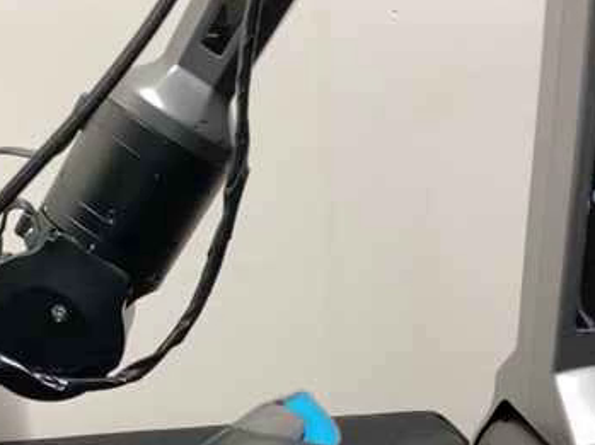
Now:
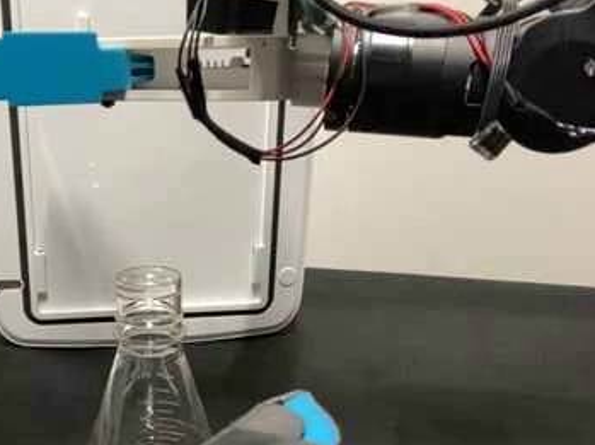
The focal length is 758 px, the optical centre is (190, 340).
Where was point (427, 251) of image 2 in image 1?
[156, 405]
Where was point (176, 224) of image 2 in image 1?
out of view
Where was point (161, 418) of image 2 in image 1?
out of view
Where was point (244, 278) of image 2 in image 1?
out of view
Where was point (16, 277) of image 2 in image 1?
out of view
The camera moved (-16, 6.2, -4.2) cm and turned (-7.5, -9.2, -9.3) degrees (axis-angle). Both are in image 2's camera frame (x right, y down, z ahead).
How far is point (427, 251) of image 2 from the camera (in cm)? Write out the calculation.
Same point in image 1: (156, 405)
Lens distortion: small
Corrected for the turn = (156, 405) rotated by (7.5, 9.2, 9.3) degrees = (276, 309)
Parallax in x = 276 - 427 = -151 px
Pixels from centre = 276 - 190 = 86 px
Depth = (focal length · move right - pixels from centre · move ahead) / parallax = (758 · (-16) - 86 · (-4.2)) / (-151) = (-12128 - (-361.2)) / (-151) = -11766.8 / (-151) = 77.9 cm
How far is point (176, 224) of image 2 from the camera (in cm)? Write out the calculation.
Same point in image 1: out of view, so can't triangulate
Estimated depth ≈ 61.1 cm
